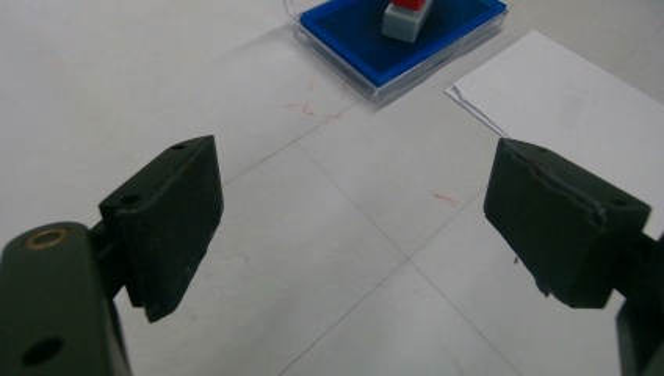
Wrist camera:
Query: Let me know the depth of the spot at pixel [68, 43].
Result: 9.3 in.
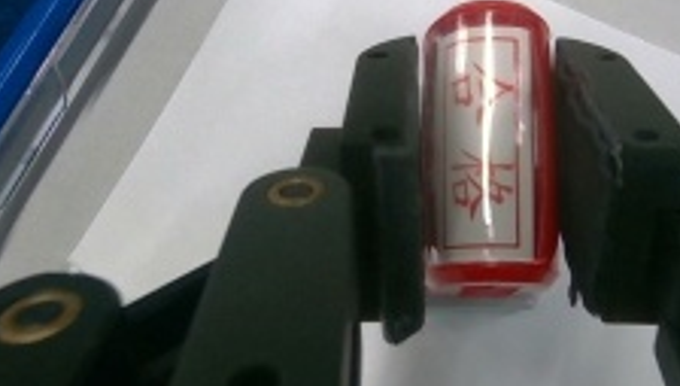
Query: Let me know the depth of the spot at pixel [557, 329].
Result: 5.2 in.
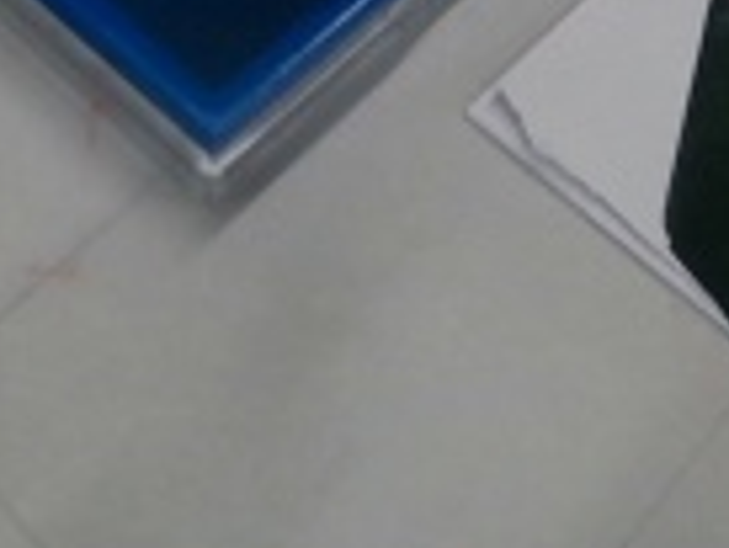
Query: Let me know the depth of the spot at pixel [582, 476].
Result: 7.4 in.
